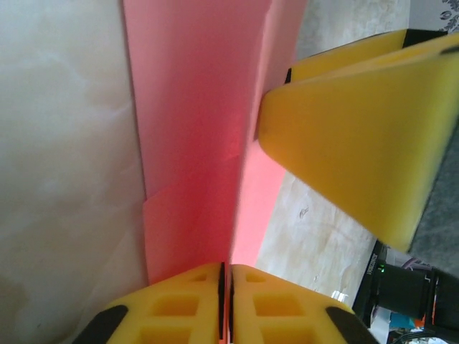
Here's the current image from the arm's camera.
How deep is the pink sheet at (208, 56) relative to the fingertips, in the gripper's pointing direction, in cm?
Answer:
1.1
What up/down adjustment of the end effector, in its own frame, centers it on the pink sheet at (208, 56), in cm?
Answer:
6.7 up
